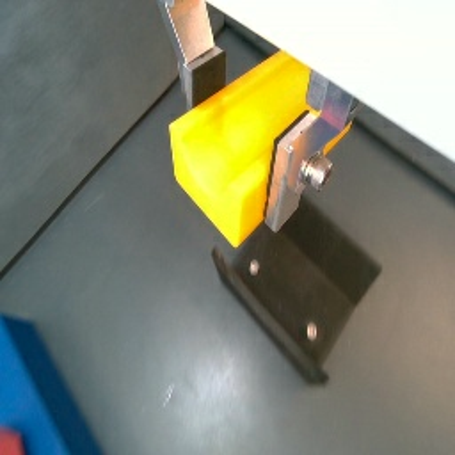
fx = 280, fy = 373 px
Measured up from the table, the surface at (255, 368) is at 0.0 cm.
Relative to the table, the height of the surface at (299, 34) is 24.6 cm.
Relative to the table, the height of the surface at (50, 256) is 0.0 cm.
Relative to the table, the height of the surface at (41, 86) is 7.7 cm.
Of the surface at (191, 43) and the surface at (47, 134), the surface at (191, 43) is higher.
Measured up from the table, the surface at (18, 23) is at 11.3 cm.
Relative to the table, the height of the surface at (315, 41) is 24.7 cm.
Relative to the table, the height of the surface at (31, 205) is 2.5 cm.
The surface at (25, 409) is 5.1 cm above the table.
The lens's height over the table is 30.4 cm.
